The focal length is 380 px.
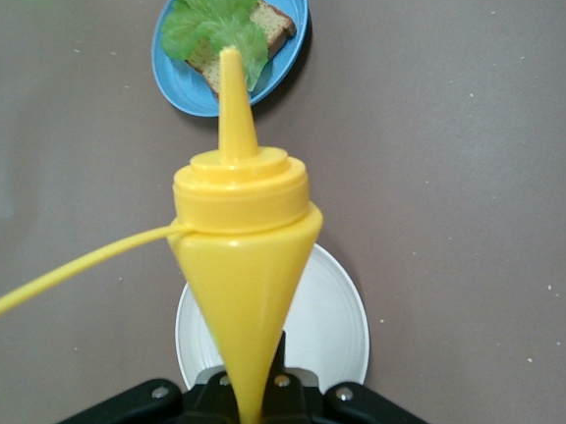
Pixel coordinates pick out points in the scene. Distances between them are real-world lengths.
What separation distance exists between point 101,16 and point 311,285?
46.0 centimetres

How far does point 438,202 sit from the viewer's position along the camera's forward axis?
329mm

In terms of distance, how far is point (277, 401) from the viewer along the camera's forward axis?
0.106 m

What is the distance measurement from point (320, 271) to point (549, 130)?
22.4 cm

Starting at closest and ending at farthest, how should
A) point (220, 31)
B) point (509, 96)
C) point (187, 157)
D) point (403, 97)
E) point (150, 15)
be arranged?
1. point (509, 96)
2. point (403, 97)
3. point (220, 31)
4. point (187, 157)
5. point (150, 15)

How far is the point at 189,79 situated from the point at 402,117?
24.4 cm

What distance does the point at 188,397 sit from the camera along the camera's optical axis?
0.378 feet

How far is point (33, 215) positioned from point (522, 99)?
1.948 ft

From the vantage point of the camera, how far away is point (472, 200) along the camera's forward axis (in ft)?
1.045

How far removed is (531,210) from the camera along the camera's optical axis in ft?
0.986

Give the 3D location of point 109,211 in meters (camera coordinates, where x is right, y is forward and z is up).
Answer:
(-0.215, 0.476, 0.001)

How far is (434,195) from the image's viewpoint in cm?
33.1

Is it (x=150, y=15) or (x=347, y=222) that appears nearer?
(x=347, y=222)

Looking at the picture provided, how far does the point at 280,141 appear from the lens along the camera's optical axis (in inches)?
15.58

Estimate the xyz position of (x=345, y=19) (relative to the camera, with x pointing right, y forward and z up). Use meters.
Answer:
(0.063, 0.382, 0.195)

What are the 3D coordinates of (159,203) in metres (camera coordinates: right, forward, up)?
(-0.144, 0.447, 0.010)

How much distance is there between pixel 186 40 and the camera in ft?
1.361

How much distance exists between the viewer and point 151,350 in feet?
1.409

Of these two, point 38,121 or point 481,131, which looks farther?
point 38,121

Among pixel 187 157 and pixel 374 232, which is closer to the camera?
pixel 374 232

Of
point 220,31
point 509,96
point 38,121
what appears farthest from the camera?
point 38,121

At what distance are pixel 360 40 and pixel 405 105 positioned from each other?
0.274 ft

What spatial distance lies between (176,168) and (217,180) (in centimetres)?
36.4
